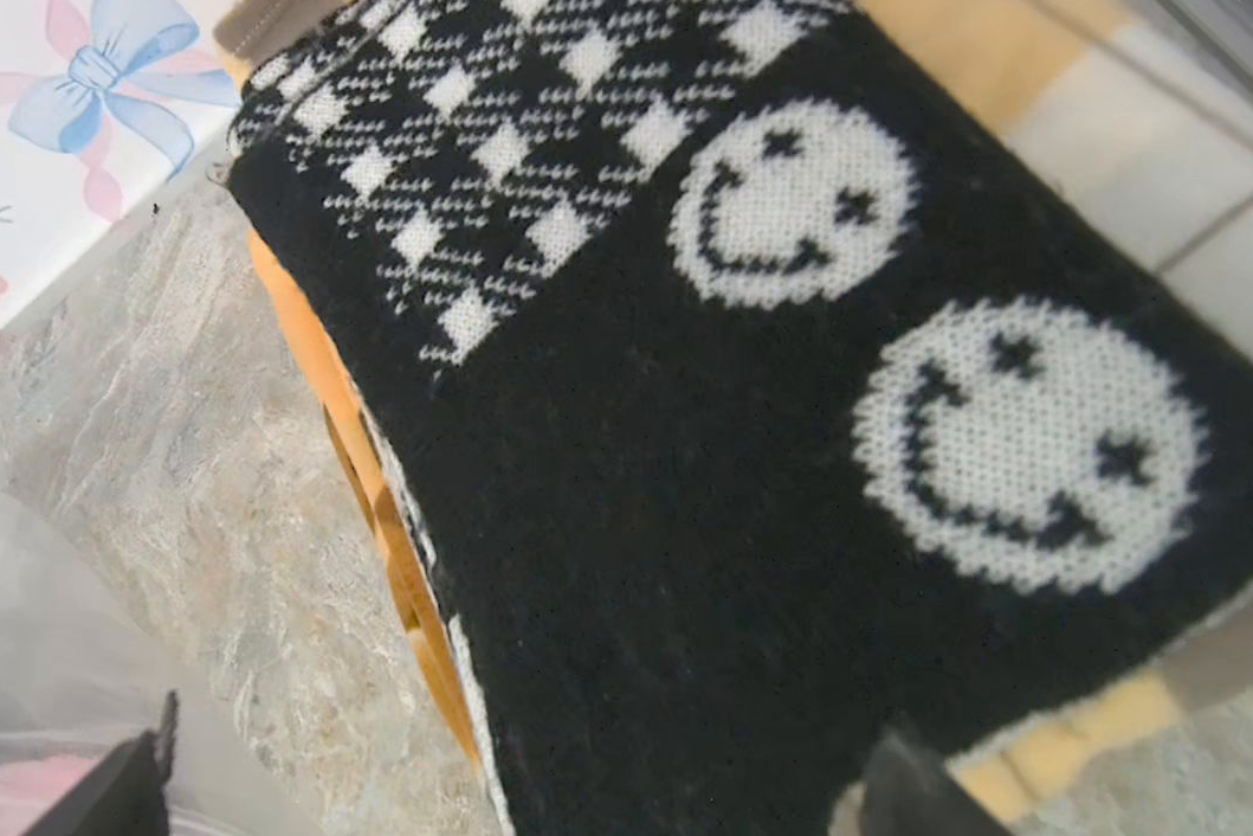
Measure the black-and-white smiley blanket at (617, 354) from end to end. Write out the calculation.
Actual span ≈ 32.4 cm
Endpoints: (305, 37), (994, 736)
Span in pixels = √((994 - 305)² + (736 - 37)²) = 981 px
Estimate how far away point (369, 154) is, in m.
0.309
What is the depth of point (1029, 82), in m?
0.235
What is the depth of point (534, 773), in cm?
21.2
